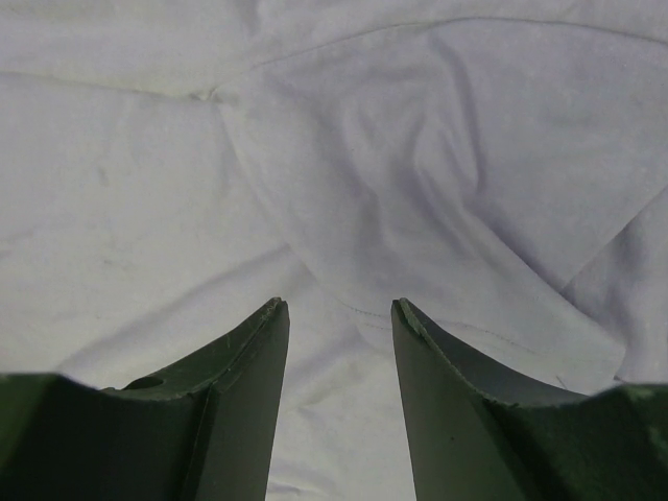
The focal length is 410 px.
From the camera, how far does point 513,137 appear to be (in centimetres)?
17.2

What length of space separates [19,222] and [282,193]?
198 mm

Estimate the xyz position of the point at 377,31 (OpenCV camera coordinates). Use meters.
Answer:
(0.015, -0.095, 0.172)

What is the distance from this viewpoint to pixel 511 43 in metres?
0.160

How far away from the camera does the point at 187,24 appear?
194mm

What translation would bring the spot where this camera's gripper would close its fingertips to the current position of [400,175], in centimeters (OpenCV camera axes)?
(2.8, -5.6, 4.2)

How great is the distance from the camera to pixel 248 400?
0.297 feet

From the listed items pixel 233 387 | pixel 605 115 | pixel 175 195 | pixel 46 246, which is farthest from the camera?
pixel 46 246

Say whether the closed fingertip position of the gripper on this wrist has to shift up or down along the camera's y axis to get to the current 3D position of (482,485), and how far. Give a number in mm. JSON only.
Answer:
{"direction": "down", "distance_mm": 18}

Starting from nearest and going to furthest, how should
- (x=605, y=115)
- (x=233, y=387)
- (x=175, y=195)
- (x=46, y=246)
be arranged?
(x=233, y=387)
(x=605, y=115)
(x=175, y=195)
(x=46, y=246)

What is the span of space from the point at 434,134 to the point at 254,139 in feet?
0.290

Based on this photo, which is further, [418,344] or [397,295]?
[397,295]

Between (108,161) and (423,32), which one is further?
(108,161)

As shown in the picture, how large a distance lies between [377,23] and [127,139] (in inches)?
5.83

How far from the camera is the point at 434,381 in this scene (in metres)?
0.085

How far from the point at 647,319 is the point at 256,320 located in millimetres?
176

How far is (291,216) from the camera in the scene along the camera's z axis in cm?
21.5

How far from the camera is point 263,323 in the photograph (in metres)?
0.114

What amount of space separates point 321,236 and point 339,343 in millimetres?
65

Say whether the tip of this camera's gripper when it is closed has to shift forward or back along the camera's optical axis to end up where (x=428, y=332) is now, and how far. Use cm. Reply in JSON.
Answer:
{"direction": "back", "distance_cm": 4.2}

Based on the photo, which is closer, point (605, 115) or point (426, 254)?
point (605, 115)

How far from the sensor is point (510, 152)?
0.175 metres

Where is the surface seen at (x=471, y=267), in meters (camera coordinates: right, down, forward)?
(0.062, 0.005, 0.198)

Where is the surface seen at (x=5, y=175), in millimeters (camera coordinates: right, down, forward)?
(-217, -52, 262)

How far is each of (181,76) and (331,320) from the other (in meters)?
0.149

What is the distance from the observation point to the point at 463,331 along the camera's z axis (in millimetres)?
211

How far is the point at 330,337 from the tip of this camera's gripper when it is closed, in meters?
0.091
